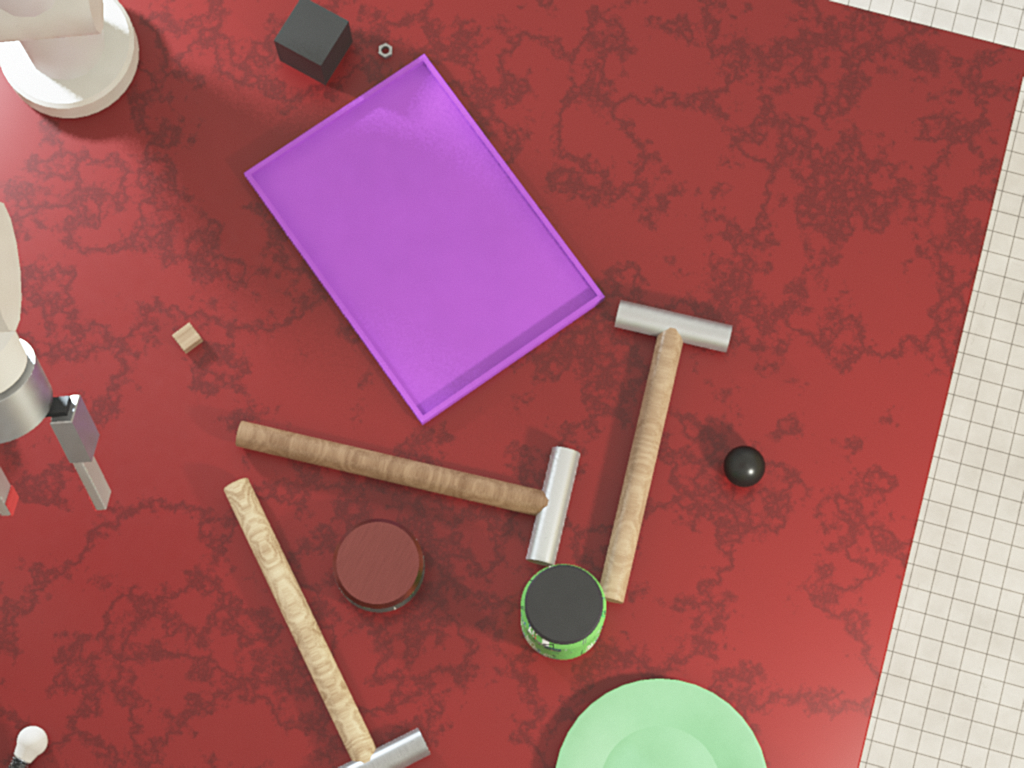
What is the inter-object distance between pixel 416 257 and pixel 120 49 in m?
0.358

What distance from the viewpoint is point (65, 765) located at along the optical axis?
6.570 feet

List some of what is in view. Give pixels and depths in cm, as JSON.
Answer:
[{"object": "tray", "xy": [424, 238], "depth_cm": 211.4}, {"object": "ball", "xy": [744, 466], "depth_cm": 202.4}]

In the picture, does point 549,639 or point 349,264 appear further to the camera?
point 349,264

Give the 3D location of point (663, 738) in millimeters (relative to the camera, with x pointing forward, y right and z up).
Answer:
(2003, 140, -329)

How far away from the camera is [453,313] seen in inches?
82.54

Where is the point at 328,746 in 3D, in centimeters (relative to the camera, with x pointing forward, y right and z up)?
(200.6, -17.0, -33.7)

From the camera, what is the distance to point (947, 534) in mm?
2702

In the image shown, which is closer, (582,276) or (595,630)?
(595,630)

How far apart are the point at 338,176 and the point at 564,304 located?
25.8 cm

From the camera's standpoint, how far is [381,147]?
2135 mm

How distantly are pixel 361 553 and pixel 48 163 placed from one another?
508 millimetres

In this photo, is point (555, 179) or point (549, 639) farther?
point (555, 179)

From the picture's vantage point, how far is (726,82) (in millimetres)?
2153

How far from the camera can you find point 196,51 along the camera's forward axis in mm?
2162

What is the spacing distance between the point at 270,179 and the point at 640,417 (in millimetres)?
435

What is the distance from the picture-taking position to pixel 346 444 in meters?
2.071

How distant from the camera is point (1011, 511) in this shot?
8.887ft
